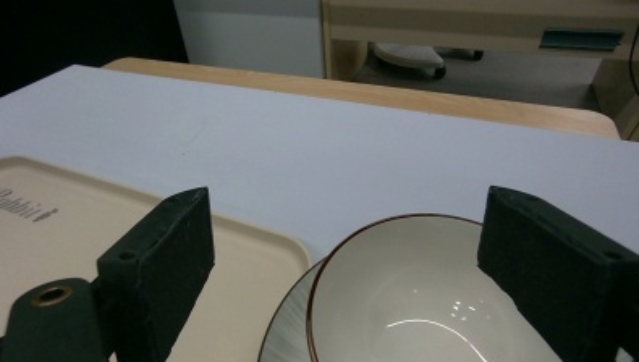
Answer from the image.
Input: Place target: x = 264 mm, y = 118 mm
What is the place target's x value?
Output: 264 mm
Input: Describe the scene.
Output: A cream bowl with a brown rim sits on a plate on a pale tabletop, with a beige tray to its left. Two dark gripper fingers reach in from the sides. Behind the table are wooden furniture and part of a wheeled chair base on a grey floor.
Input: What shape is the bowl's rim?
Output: The bowl's rim is round.
Input: Okay, how far behind the bowl at x=410, y=312 does the spot at pixel x=243, y=86 sit in m? Return JSON.
Output: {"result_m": 0.329}
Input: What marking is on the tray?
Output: The tray has dark printed lettering with a small figure beside it.
